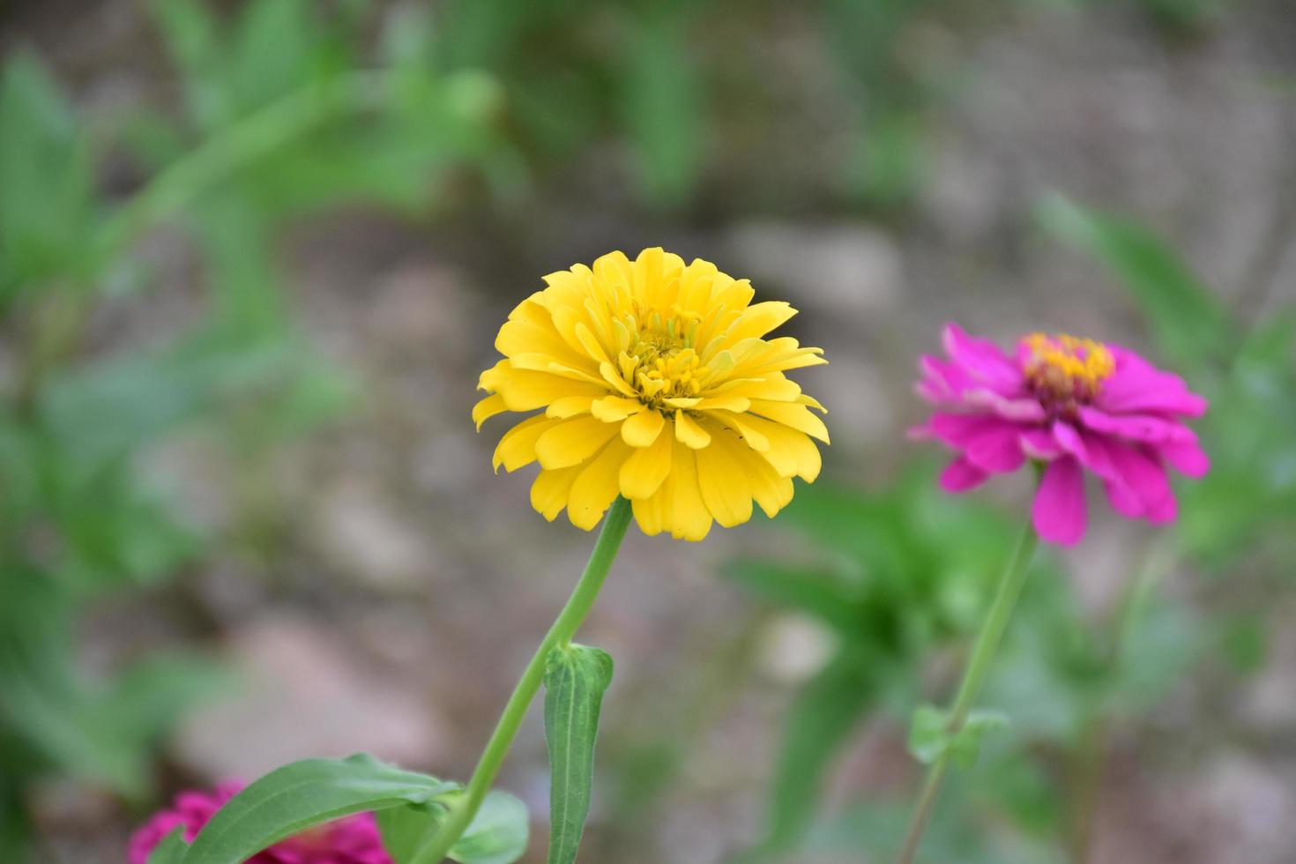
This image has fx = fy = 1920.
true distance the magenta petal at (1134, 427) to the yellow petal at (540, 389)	0.121 meters
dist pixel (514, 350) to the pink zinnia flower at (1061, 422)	0.116 meters
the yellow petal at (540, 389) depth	0.318 meters
